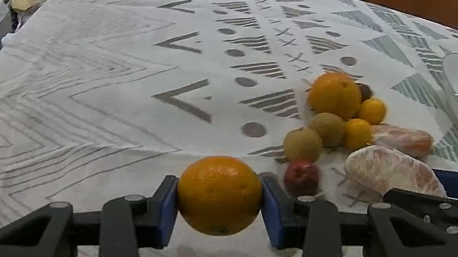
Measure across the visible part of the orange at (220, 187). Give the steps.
Physical span ≈ 3.3 cm
Edge pixels: (220, 156), (220, 235)
Span in the image = 235 - 156 = 79 px
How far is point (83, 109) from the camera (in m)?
0.233
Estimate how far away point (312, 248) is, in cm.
7.3
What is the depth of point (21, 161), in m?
0.189
